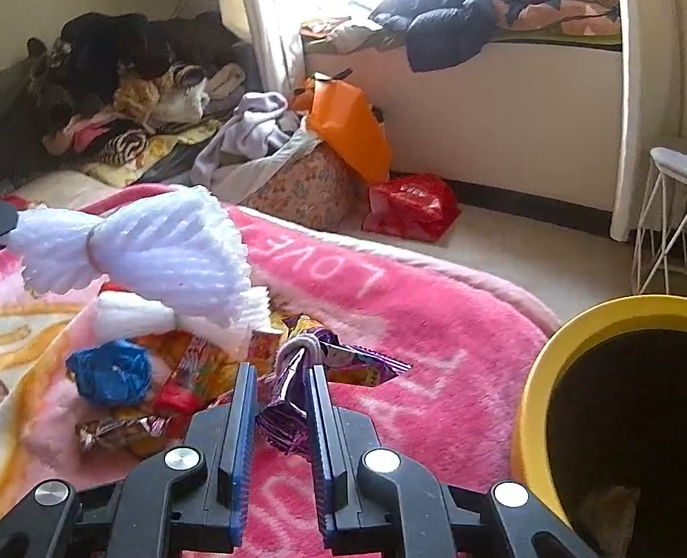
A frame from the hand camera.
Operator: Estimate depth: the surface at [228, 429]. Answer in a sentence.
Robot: The surface at [228, 429] lies at roughly 88 millimetres from the camera.
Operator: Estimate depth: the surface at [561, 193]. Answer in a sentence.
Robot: The surface at [561, 193] lies at roughly 1362 millimetres from the camera.
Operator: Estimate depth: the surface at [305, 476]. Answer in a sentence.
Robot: The surface at [305, 476] lies at roughly 236 millimetres from the camera.
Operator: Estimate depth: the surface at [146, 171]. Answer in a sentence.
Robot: The surface at [146, 171] lies at roughly 1554 millimetres from the camera.
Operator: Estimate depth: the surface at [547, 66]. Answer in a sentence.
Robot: The surface at [547, 66] lies at roughly 1140 millimetres from the camera.
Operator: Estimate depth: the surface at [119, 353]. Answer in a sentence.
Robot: The surface at [119, 353] lies at roughly 307 millimetres from the camera.
